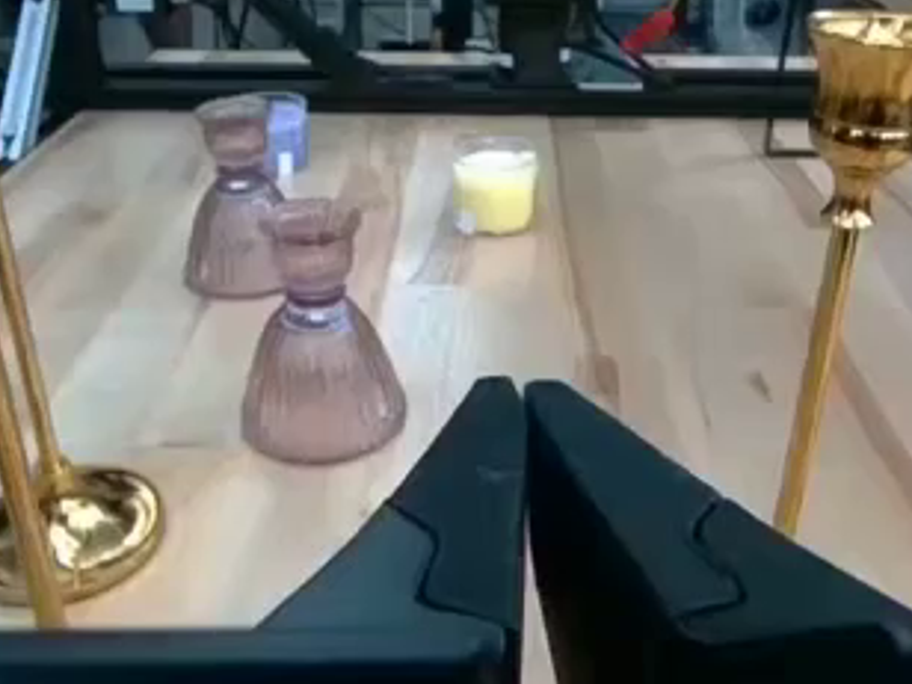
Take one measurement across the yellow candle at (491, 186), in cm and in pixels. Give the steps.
Actual span ≈ 4.4 cm
Endpoints: (457, 186), (534, 186)
Span in pixels = 534 - 457 = 77 px
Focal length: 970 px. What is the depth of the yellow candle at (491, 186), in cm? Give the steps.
Depth = focal length × actual span / span in pixels = 970 × 4.4 / 77 = 55.4 cm
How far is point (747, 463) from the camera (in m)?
0.373
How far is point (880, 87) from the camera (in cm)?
19.7
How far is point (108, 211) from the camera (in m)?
0.590
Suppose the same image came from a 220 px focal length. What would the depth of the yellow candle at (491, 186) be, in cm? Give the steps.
Depth = focal length × actual span / span in pixels = 220 × 4.4 / 77 = 12.6 cm
